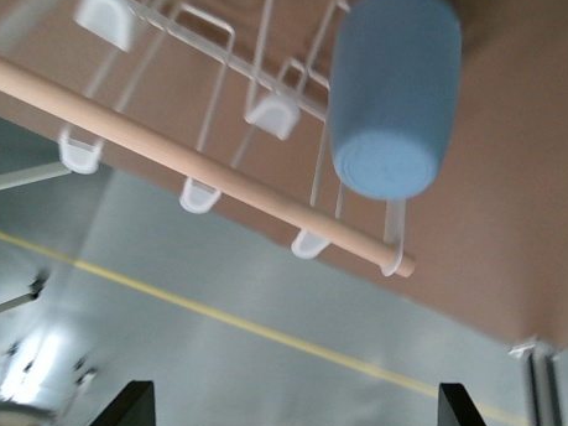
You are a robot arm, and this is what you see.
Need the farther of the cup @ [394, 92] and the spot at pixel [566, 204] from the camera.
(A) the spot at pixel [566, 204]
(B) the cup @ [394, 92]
(A)
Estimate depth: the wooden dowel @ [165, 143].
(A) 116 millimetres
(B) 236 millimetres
(B)
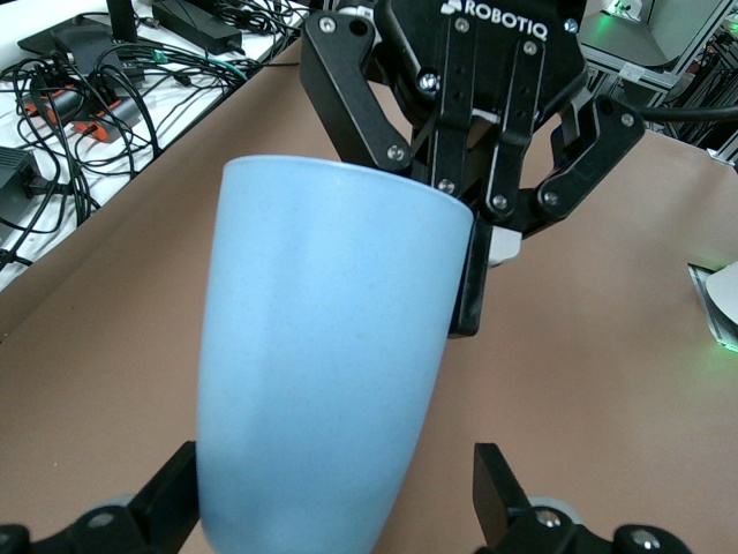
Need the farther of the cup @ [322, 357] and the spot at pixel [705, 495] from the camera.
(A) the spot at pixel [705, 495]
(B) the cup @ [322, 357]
(A)
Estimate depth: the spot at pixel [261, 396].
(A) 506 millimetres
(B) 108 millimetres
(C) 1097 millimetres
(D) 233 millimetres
(B)
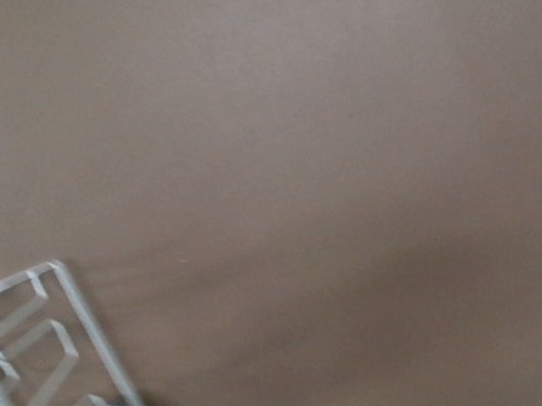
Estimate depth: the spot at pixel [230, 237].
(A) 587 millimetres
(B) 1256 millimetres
(A)
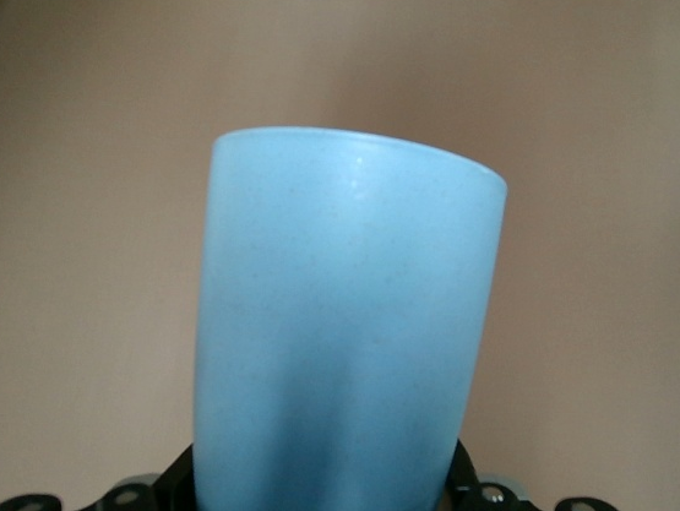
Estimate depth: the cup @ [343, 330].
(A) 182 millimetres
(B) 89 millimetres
(B)
